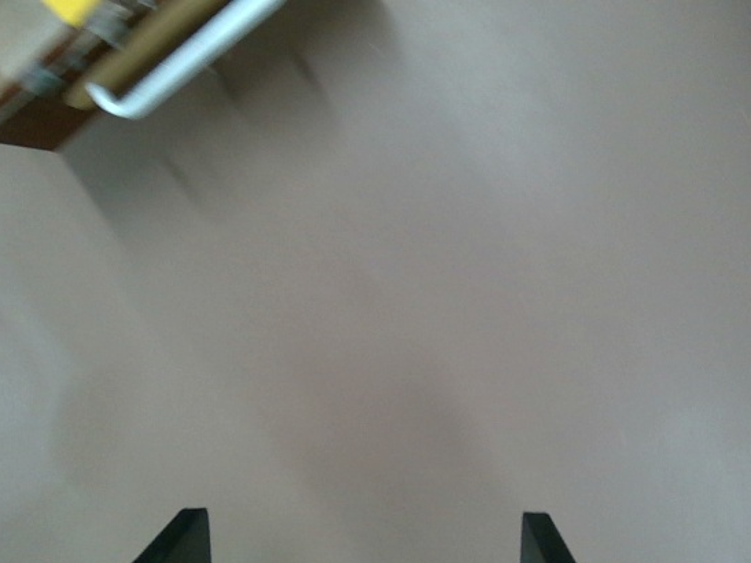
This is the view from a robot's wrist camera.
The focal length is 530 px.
To move the white handle at pixel <212, 48> farther from the frame's centre, would a left or right pan of the camera help?
A) right
B) left
A) right
Facing the same way as the lens, would the drawer at pixel <50, 65> be off to your left or right?
A) right
B) left
B) left
